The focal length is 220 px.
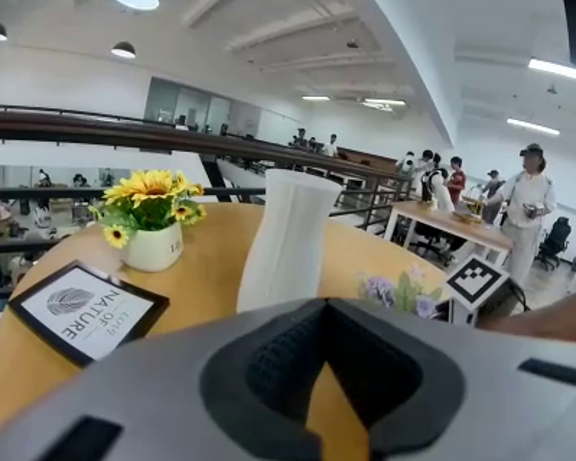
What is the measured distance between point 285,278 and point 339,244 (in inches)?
18.97

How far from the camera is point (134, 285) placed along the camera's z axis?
12.66 inches

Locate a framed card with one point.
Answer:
[83,309]

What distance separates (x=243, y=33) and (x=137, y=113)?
3.121 m

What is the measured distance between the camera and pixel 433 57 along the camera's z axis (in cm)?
175.6

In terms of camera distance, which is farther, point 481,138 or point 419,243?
point 481,138

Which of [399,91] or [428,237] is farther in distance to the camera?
[399,91]

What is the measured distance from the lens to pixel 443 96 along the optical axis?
2.472 m

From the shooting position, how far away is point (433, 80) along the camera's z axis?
77.50 inches

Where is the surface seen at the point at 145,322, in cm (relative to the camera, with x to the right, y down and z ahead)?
(-19.1, 12.6, 26.8)

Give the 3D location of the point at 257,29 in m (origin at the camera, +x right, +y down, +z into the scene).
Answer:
(-0.841, -4.342, 3.628)

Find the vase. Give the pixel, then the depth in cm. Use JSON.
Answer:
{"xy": [286, 239], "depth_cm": 20.2}

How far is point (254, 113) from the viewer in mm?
5951

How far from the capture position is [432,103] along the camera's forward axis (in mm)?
2263

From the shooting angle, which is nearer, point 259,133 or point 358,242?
point 358,242

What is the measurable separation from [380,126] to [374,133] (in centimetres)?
25.7

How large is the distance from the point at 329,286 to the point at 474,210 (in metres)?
1.901

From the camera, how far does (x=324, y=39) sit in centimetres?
332.0

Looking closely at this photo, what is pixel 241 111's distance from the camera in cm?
592.2

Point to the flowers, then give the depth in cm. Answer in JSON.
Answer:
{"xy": [397, 291], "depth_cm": 30.6}
